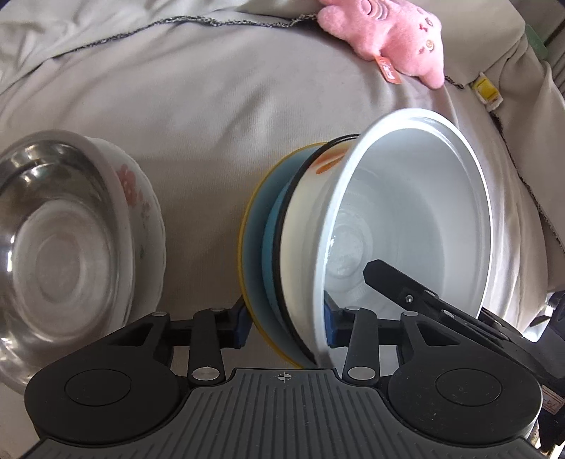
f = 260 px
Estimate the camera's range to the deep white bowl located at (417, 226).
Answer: 16.5 centimeters.
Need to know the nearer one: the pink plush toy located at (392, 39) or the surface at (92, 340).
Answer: The surface at (92, 340).
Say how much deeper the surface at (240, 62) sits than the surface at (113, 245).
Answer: 10.0 centimeters.
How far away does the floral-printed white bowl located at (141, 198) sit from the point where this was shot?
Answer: 15.9 centimeters.
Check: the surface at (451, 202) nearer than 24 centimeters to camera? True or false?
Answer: True.
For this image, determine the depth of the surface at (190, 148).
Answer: 21.4 centimeters.
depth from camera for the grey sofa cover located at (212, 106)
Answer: 23.0 centimeters.
